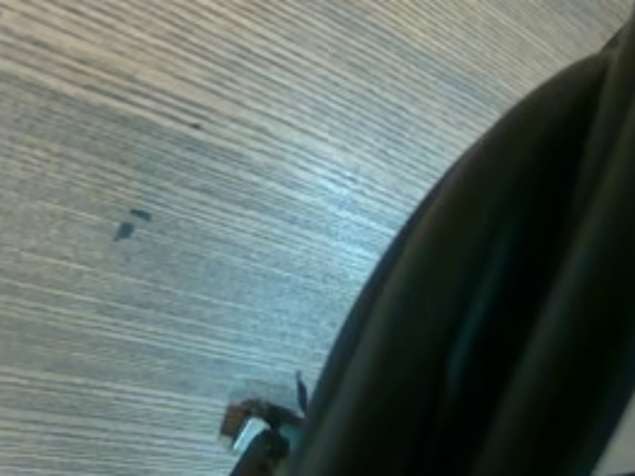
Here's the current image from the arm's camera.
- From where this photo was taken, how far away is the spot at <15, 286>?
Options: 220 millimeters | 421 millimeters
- 220 millimeters
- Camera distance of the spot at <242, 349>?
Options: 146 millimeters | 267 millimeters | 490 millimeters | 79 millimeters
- 267 millimeters
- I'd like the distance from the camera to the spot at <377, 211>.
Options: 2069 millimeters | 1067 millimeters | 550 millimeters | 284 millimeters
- 284 millimeters
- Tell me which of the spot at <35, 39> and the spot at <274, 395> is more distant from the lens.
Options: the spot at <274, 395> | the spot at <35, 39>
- the spot at <274, 395>
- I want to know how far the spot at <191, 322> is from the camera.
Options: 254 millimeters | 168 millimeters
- 254 millimeters
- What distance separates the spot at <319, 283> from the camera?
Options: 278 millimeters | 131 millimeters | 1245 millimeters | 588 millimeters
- 278 millimeters
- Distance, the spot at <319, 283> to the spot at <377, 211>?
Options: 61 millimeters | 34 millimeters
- 34 millimeters
